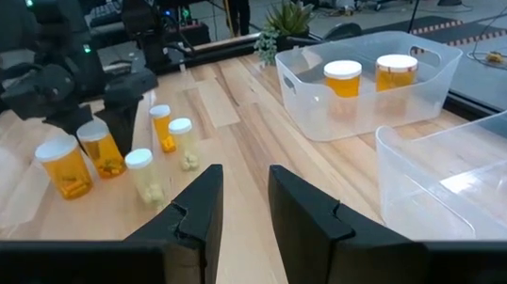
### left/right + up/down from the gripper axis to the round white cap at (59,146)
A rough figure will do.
Left 19 centimeters; down 9 centimeters

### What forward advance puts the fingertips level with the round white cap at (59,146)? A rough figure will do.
21 centimeters

